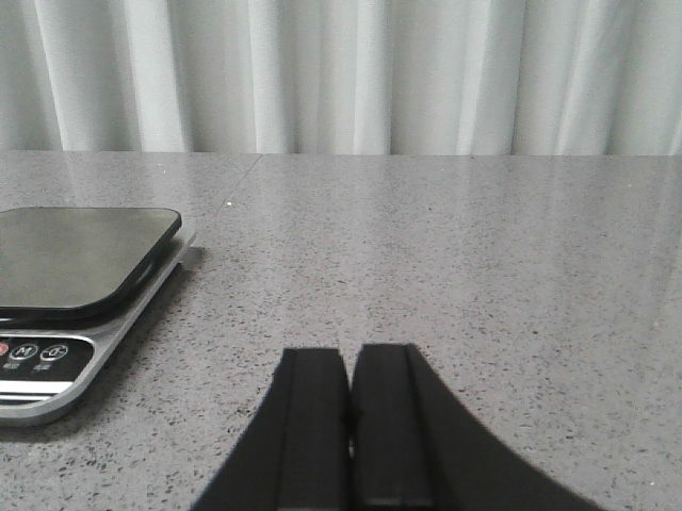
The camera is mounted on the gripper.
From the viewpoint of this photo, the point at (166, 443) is 0.23 m away.
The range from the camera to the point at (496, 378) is 0.27 m.
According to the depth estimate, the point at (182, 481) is 0.21 m from the camera.
